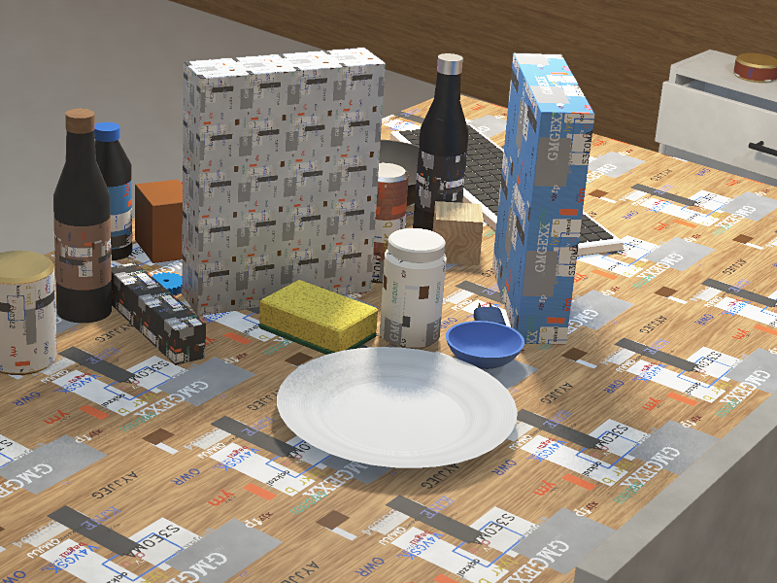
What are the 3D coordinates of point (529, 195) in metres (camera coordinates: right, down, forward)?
(0.150, -0.102, 1.725)

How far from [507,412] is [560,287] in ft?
0.66

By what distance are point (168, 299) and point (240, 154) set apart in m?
0.17

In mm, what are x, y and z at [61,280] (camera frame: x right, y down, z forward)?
(-354, -12, 1754)

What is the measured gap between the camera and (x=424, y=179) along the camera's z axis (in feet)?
6.54

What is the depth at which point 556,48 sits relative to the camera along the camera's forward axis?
15.899 feet

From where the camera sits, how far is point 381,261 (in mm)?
1889

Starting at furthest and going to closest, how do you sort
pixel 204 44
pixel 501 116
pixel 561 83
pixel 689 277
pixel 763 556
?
pixel 204 44
pixel 501 116
pixel 689 277
pixel 561 83
pixel 763 556

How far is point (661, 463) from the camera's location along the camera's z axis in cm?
157.9

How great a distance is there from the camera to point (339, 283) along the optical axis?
186.1cm

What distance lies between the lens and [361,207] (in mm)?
1830

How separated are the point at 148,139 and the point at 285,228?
2876 millimetres

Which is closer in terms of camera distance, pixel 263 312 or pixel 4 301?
pixel 4 301

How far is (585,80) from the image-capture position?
481.4 centimetres

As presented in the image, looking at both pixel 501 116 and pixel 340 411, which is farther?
pixel 501 116

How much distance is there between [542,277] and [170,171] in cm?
275.9

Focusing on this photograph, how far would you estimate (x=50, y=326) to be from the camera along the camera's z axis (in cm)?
165.4
